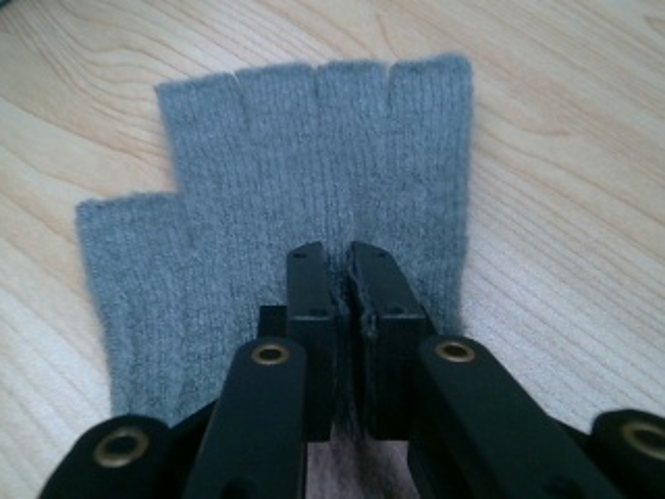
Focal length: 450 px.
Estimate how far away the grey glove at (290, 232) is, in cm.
11.2
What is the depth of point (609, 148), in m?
0.138
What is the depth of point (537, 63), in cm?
15.2
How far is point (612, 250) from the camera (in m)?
0.126
